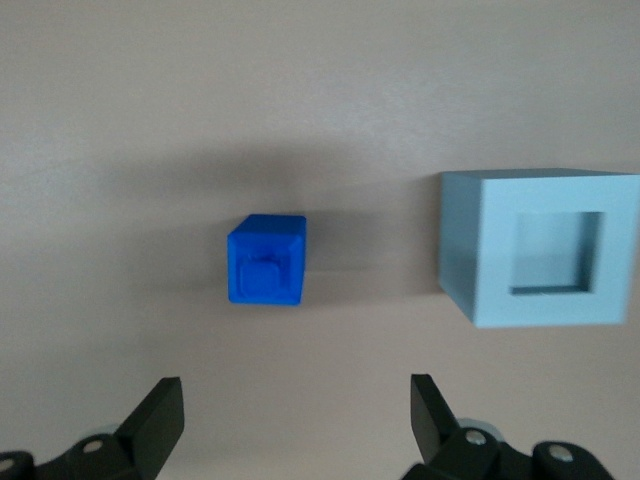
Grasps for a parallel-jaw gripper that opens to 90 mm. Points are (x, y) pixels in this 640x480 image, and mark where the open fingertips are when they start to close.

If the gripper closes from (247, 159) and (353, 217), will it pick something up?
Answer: No

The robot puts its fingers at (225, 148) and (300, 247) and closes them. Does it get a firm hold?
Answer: No

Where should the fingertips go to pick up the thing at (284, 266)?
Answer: [[220, 258], [320, 258]]

